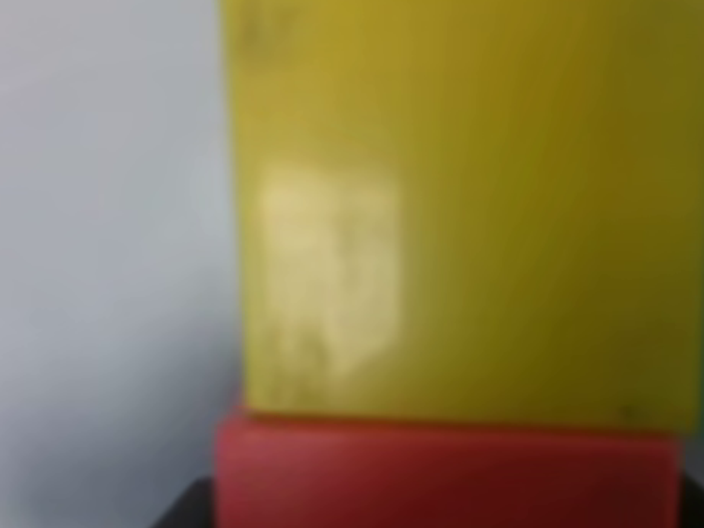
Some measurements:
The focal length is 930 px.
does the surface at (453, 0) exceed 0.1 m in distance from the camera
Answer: No.
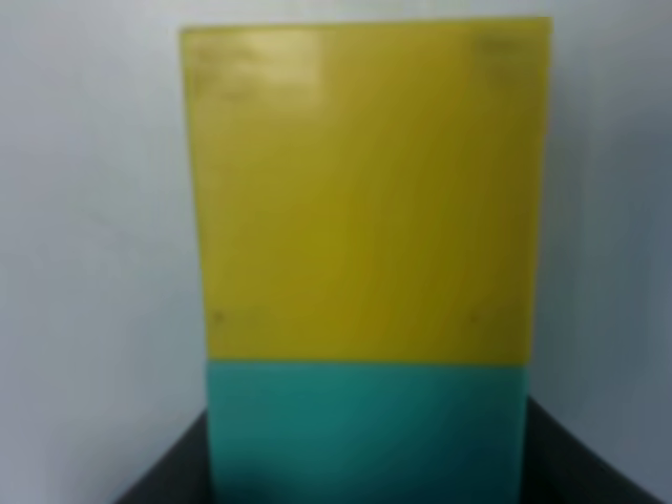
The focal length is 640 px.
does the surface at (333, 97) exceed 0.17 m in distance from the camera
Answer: No.
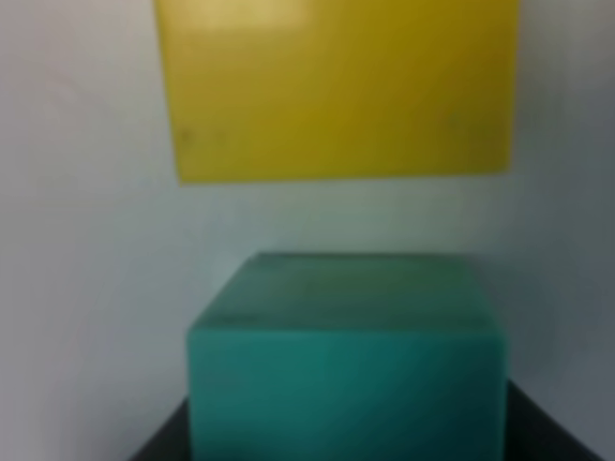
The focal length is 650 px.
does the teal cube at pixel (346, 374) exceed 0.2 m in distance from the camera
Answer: No.
